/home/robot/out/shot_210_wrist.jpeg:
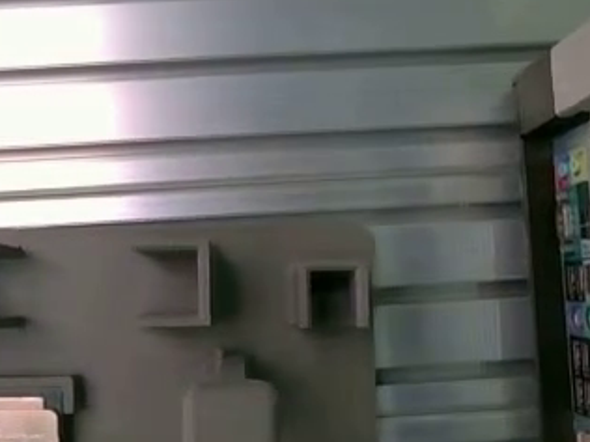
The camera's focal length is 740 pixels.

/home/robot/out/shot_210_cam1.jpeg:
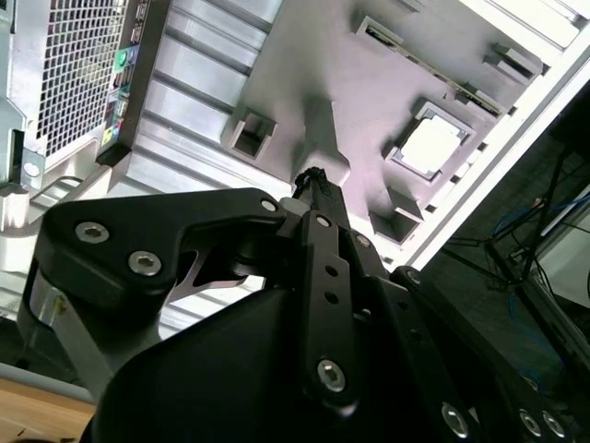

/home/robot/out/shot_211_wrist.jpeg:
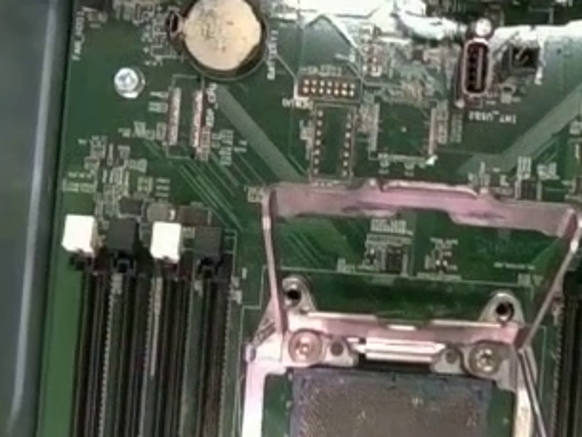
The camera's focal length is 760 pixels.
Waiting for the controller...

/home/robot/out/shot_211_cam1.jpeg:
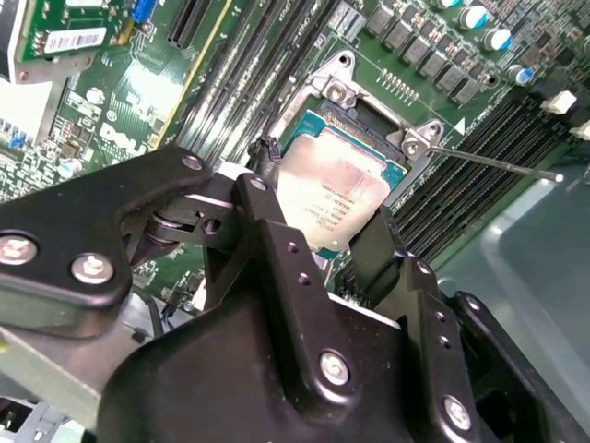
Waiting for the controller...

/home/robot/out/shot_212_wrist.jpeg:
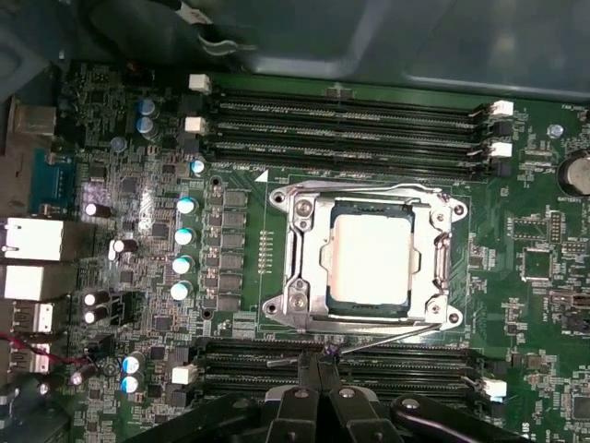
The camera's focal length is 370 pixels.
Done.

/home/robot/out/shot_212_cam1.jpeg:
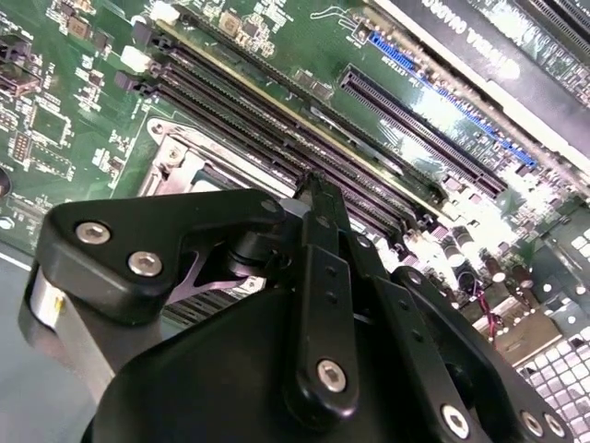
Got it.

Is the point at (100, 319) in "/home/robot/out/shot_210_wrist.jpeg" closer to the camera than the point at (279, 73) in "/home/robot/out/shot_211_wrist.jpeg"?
No.
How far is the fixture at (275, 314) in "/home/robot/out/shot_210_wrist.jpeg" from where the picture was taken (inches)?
14
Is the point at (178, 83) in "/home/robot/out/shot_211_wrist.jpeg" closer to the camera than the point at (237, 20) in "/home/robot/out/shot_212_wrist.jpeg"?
No.
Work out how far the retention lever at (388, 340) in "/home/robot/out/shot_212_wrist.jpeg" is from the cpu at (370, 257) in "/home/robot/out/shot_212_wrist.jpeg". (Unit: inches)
2
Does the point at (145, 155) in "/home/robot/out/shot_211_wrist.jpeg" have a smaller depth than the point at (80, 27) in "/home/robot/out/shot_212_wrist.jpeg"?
No.
